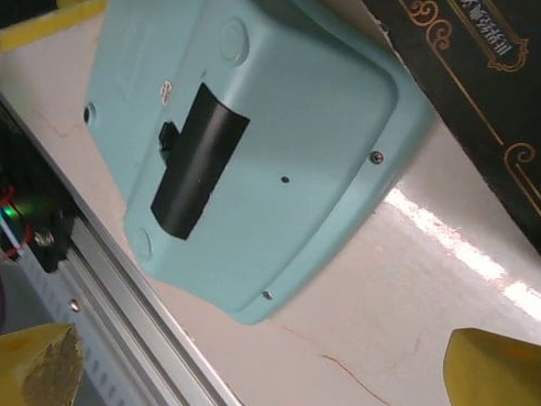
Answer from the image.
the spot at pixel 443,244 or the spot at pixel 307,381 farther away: The spot at pixel 307,381.
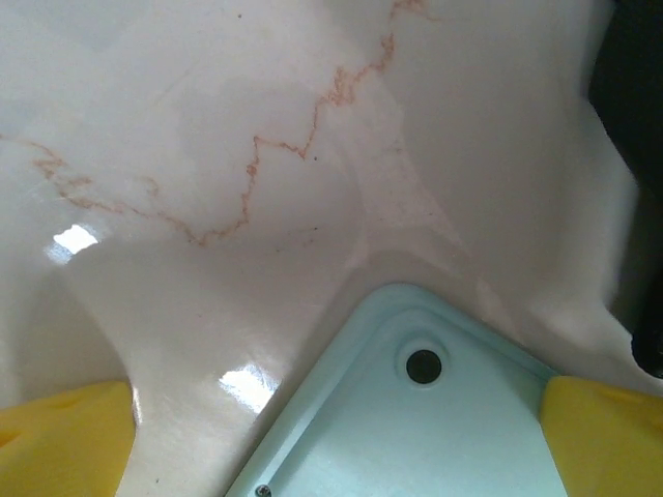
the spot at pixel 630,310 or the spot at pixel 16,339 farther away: The spot at pixel 630,310.
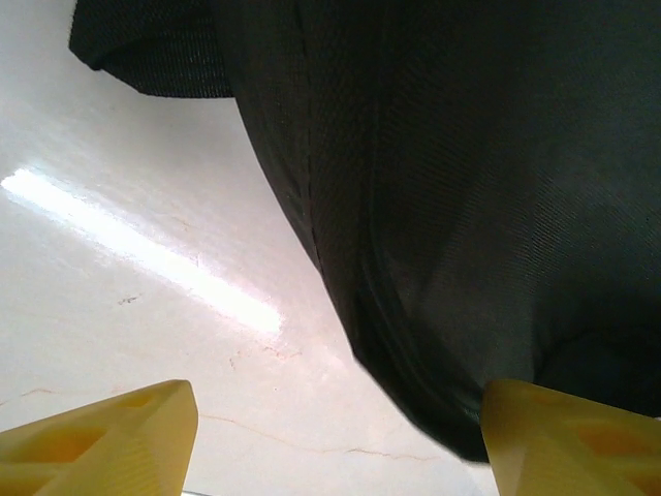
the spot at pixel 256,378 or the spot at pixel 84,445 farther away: The spot at pixel 256,378.
